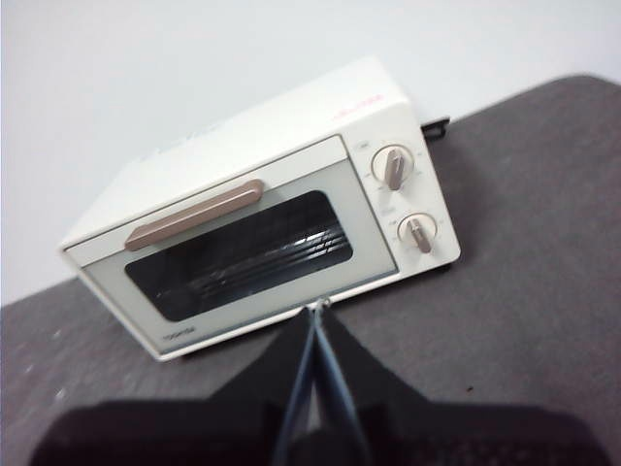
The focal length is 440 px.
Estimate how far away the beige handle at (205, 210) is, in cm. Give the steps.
Actual span ≈ 13.2 cm
Edges: (125, 243), (262, 187)
Apparent span = √((262 - 125)² + (243 - 187)²) = 148 px
Depth = focal length × actual span / apparent span = 440 × 13.2 / 148 = 39.2 cm
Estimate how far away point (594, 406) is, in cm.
30.9
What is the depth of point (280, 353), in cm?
9.7
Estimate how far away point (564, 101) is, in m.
0.666
